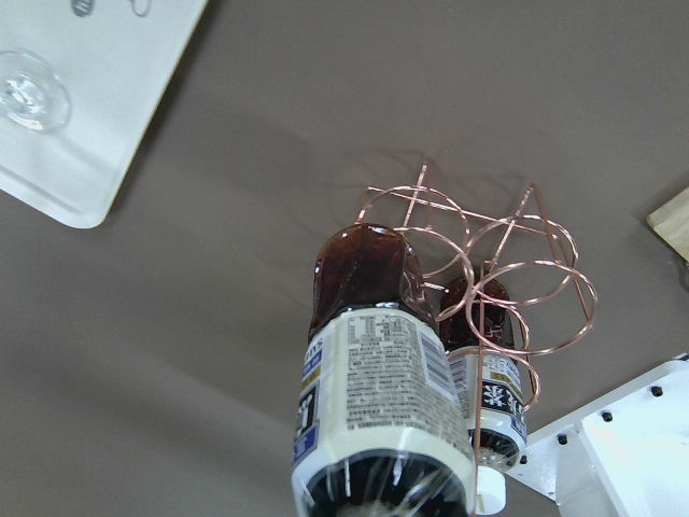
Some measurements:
Distance of the spot at (266, 259) relative to the spot at (18, 366), in centimeters? Roughly is fine. Number only. 39
What is the depth value of the spot at (529, 97), in centimeters? Roughly is fine. Number only. 37
Tell me how far into the scene the spot at (191, 316) sits, measured from the camera. (Unit: centimeters) Roughly is fine. Number only. 55
I wonder if the spot at (556, 140) is further away from the camera than the spot at (18, 366). nope
